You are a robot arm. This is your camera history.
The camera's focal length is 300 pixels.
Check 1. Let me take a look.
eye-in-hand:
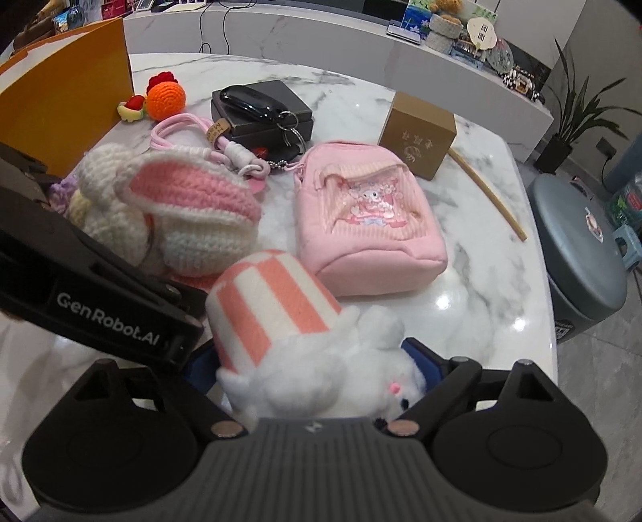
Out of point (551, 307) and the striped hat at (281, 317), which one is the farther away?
Point (551, 307).
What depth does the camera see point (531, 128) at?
About 979 mm.
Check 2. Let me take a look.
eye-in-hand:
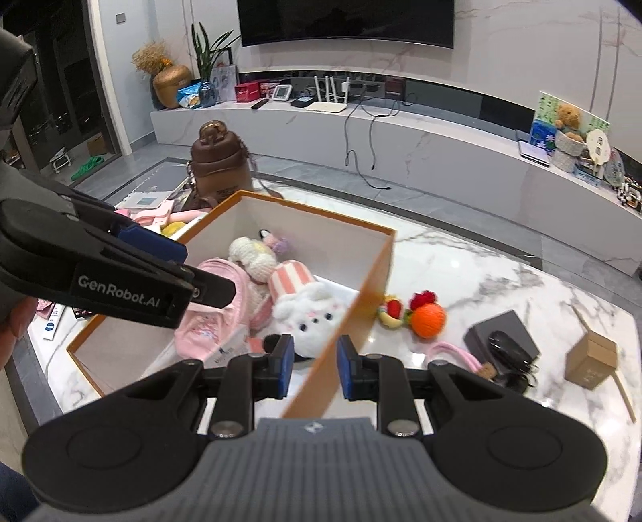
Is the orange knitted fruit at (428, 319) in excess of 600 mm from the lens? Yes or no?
No.
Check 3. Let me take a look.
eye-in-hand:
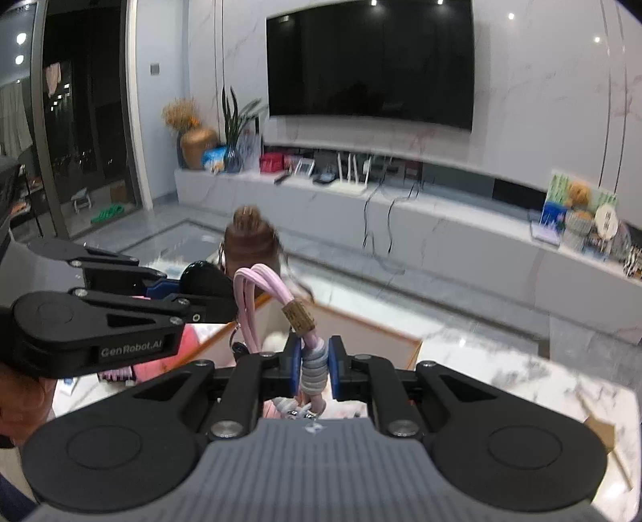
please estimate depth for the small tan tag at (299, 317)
About 124 mm.
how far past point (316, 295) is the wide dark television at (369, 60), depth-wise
About 604 mm.
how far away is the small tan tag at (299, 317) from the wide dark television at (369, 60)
About 1532 mm.
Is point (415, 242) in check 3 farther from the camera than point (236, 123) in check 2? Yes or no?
No.
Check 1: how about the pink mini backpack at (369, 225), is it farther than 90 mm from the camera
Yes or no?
Yes.
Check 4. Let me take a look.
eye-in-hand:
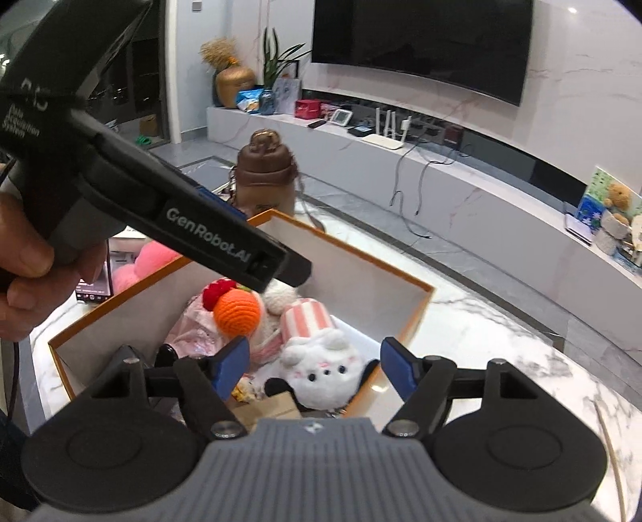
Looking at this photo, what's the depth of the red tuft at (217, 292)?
About 249 mm.
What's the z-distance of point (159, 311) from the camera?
About 279 mm.
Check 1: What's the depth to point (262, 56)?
About 1077 mm.
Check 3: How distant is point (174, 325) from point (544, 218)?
About 1572 mm.
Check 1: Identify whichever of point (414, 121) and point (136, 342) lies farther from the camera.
Point (414, 121).
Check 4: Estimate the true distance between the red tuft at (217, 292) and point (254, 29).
About 2394 mm.
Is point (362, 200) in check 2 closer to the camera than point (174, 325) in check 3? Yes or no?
No.
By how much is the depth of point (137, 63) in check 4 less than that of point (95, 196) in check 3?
448 mm.
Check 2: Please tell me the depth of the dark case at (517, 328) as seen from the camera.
About 299 mm.
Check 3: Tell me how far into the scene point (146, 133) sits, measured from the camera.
About 2087 mm.
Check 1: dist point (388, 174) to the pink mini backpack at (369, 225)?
About 45 mm.
